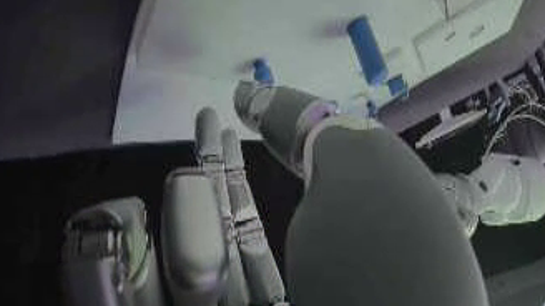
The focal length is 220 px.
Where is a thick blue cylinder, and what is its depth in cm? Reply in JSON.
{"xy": [361, 30], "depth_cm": 13.7}
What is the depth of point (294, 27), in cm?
14.4
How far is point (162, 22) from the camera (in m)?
0.10
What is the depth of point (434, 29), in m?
0.19
